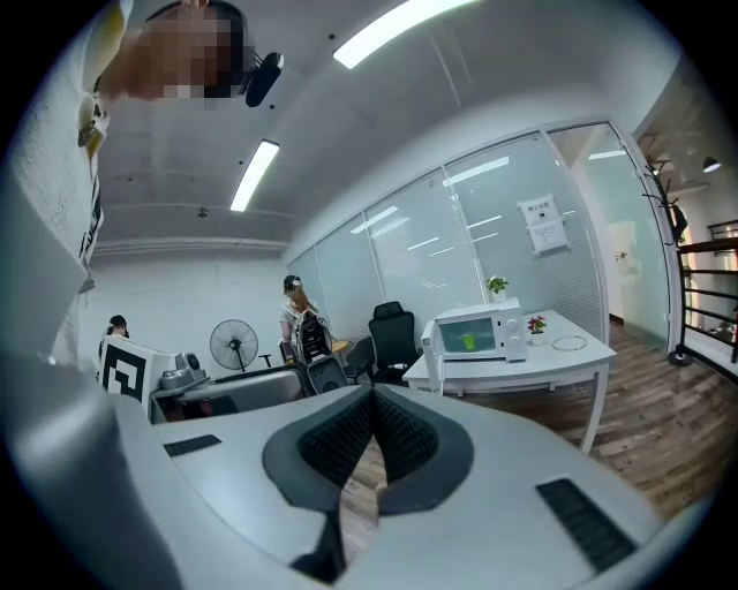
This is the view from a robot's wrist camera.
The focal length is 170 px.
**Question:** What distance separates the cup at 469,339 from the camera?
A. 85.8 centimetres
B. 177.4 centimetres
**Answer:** A. 85.8 centimetres

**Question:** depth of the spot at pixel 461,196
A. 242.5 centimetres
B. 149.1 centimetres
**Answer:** B. 149.1 centimetres

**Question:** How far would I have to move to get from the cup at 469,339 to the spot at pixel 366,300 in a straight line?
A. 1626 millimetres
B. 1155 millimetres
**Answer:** A. 1626 millimetres

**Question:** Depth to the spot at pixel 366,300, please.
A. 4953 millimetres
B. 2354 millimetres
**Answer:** B. 2354 millimetres

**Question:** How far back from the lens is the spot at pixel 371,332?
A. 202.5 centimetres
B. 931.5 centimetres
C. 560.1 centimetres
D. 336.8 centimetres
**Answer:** A. 202.5 centimetres

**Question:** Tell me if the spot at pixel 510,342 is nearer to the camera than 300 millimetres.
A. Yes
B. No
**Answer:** B. No

